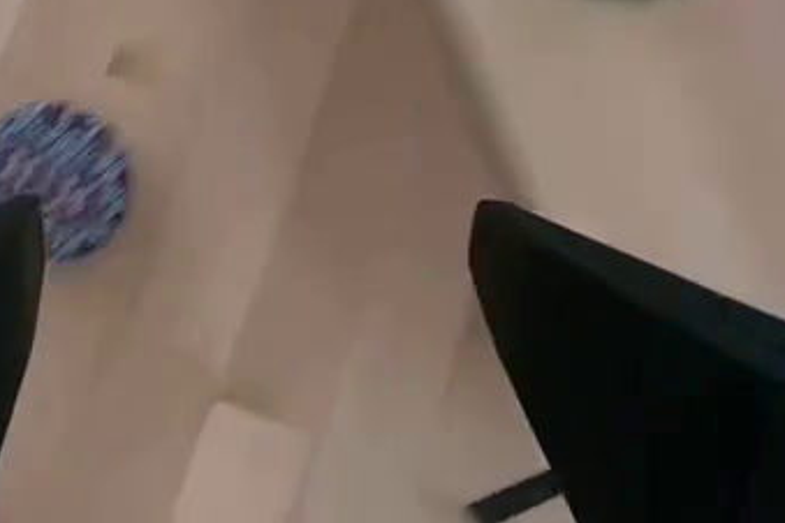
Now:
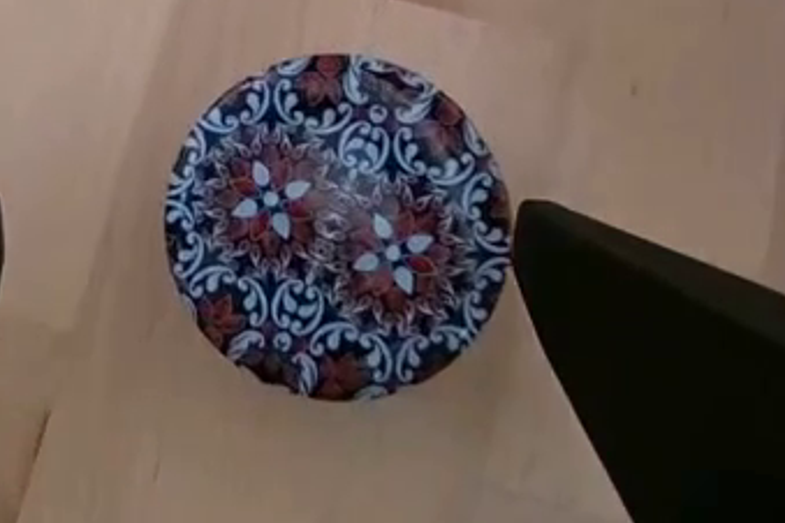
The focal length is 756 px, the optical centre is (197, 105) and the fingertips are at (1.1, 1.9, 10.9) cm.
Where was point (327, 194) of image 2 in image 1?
[46, 167]
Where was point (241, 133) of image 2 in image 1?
[10, 136]
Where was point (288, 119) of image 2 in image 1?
[32, 131]
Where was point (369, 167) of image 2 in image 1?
[67, 156]
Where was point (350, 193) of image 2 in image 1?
[57, 167]
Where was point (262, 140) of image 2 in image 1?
[19, 140]
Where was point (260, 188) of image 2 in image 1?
[14, 162]
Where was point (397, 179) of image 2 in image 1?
[79, 162]
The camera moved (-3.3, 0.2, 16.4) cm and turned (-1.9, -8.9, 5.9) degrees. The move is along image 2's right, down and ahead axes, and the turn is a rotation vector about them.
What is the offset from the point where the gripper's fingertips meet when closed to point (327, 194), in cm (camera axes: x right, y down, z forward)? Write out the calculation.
In image 1: (46, 167)
Lens distortion: small
With the camera's turn undone = (46, 167) rotated by (1.9, 8.9, -5.9) degrees = (171, 150)
Parallax in x = 171 − 327 = -156 px
Pixels from centre = 171 − 197 = -26 px
Depth = (focal length × move right − pixels from centre × move ahead) / parallax = (756 × (-3.3) − (-26) × 16.4) / (-156) = (-2494.8 − (-426.4)) / (-156) = -2068.4 / (-156) = 13.3 cm
Right of the camera = (x − centre x) × depth / focal length = (327 − 197) × 13.3 / 756 = 2.3 cm
Down from the camera = (y − centre y) × depth / focal length = (194 − 105) × 13.3 / 756 = 1.6 cm
Offset = (right, down, depth) − fingertips = (2.3, 1.6, 13.3) − (1.1, 1.9, 10.9) = (1.2, -0.3, 2.4) cm
Would closing now pinch that exact spot? no
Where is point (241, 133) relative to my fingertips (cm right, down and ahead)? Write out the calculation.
In image 1: (10, 136)
Lens distortion: small
With the camera's turn undone = (10, 136) rotated by (1.9, 8.9, -5.9) degrees = (134, 123)
Parallax in x = 134 − 241 = -107 px
Pixels from centre = 134 − 197 = -63 px
Depth = (focal length × move right − pixels from centre × move ahead) / parallax = (756 × (-3.3) − (-63) × 16.4) / (-107) = (-2494.8 − (-1033.2)) / (-107) = -1461.6 / (-107) = 13.7 cm
Right of the camera = (x − centre x) × depth / focal length = (241 − 197) × 13.7 / 756 = 0.8 cm
Down from the camera = (y − centre y) × depth / focal length = (133 − 105) × 13.7 / 756 = 0.5 cm
Offset = (right, down, depth) − fingertips = (0.8, 0.5, 13.7) − (1.1, 1.9, 10.9) = (-0.3, -1.4, 2.8) cm
Would closing now pinch that exact spot? no
